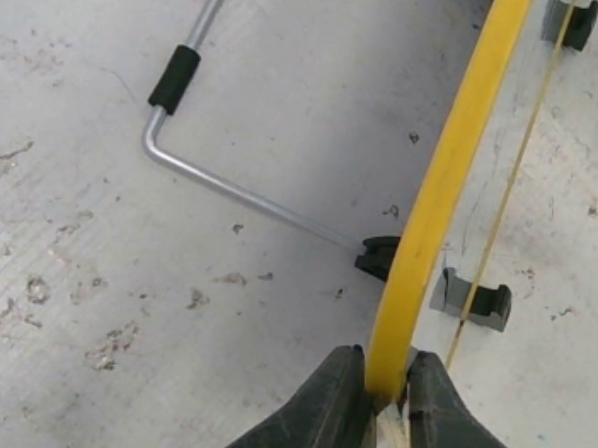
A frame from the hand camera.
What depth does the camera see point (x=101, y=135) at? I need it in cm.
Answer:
~29.1 cm
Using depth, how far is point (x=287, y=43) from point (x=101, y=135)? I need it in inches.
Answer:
~3.4 in
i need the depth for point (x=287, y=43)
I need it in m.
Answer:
~0.322 m
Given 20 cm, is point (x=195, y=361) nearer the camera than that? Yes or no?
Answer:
No
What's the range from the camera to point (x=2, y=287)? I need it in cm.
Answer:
~27.0 cm
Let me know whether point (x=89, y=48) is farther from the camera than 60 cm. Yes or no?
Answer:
No
